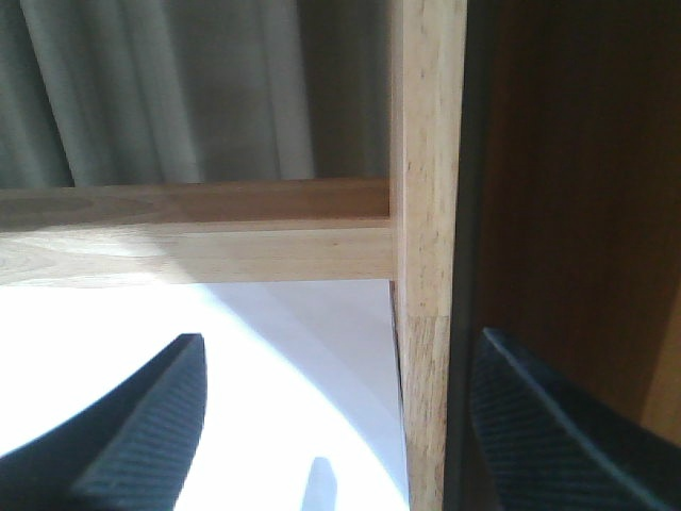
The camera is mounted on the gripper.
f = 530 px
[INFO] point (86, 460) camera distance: 0.07m.
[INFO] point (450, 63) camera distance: 0.12m.
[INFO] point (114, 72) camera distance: 0.61m.
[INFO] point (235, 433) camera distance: 0.26m.
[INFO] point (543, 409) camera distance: 0.08m.
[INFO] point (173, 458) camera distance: 0.09m.
